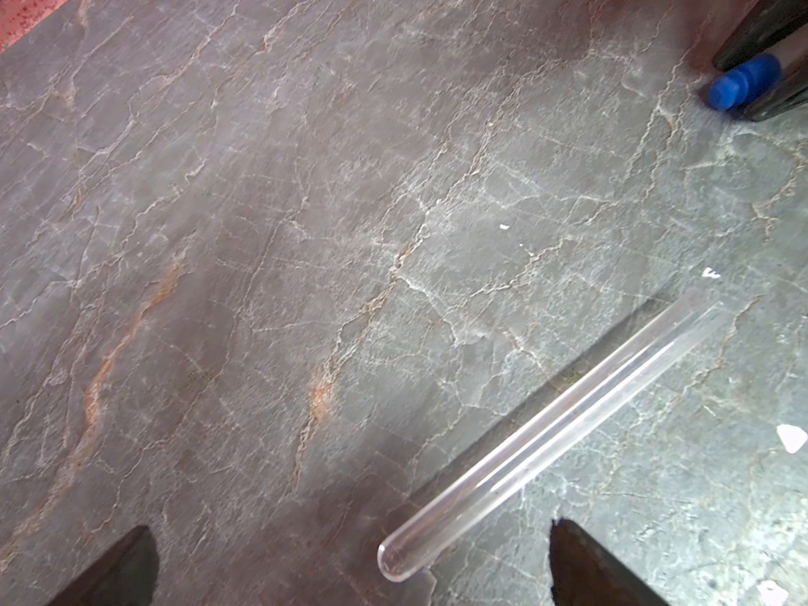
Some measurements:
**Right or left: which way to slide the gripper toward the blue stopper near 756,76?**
Pretty sure it's right.

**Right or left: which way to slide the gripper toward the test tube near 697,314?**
Pretty sure it's right.

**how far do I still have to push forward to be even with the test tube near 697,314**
About 7.2 centimeters along the axis.

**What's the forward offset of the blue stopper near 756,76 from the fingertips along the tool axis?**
Estimated 12.7 centimeters.

